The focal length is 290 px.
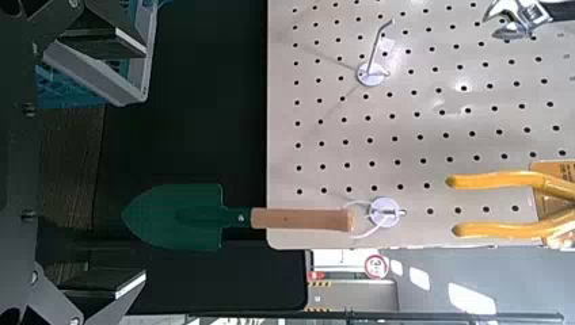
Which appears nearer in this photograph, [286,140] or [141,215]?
[141,215]

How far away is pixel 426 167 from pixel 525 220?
111 mm

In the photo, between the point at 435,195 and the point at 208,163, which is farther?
the point at 208,163

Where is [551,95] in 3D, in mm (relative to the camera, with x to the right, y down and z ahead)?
(299, -79, 331)

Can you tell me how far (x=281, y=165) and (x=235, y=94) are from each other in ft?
0.443

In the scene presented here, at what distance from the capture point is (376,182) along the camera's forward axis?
338 millimetres

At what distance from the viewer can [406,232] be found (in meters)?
0.320

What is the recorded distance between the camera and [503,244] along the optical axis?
31.0cm

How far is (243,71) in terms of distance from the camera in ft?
1.392

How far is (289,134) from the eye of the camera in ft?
1.209

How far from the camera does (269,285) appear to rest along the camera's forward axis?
37.0cm

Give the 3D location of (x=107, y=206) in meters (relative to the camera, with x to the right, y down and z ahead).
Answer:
(-0.253, 0.059, 0.407)

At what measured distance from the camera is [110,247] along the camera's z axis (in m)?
0.378

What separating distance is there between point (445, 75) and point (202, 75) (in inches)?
12.92

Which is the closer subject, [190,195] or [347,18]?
[190,195]

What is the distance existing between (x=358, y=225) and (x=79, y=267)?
1.212 ft

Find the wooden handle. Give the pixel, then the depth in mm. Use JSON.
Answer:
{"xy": [301, 220], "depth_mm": 252}

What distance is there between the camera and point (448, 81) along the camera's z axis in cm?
35.4
